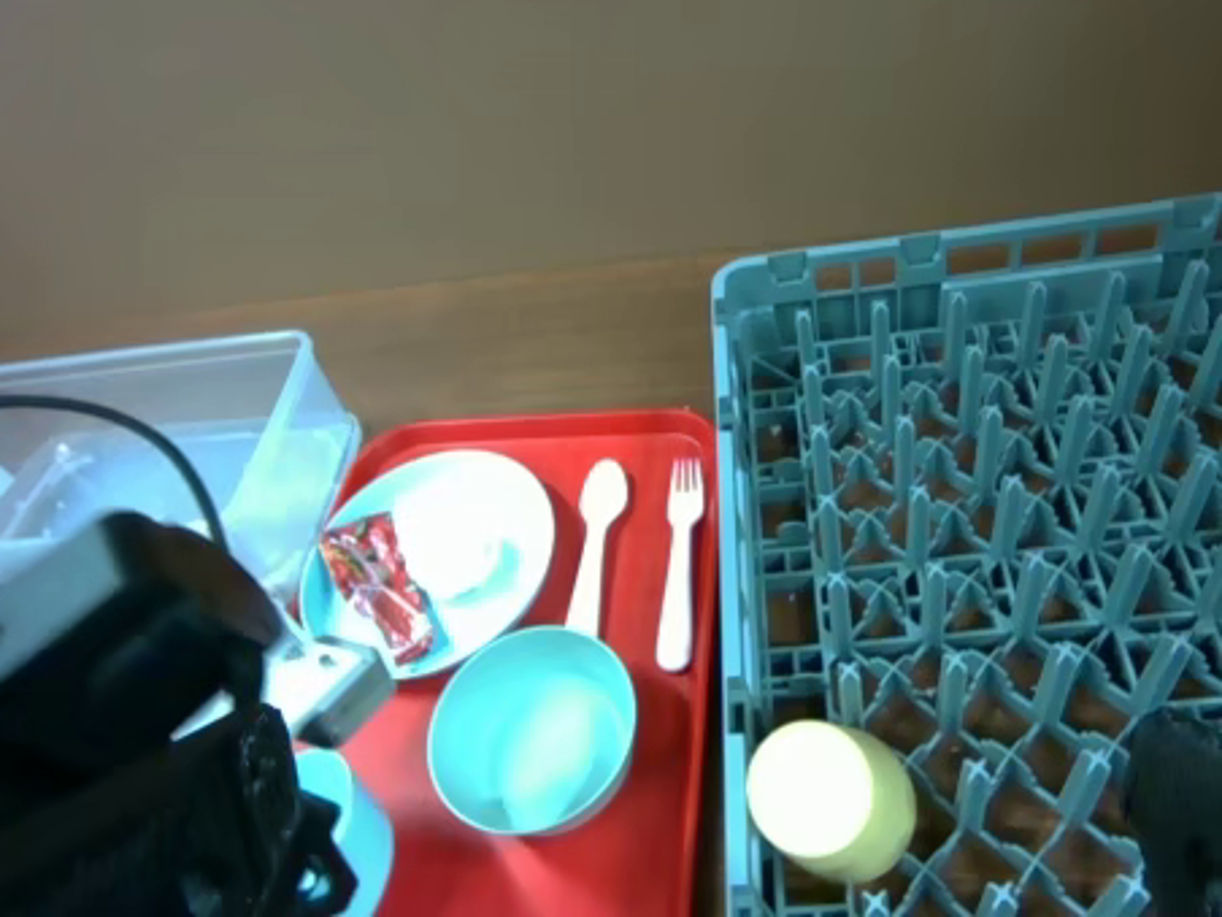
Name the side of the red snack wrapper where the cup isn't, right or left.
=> left
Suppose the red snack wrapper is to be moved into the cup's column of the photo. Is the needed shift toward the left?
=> no
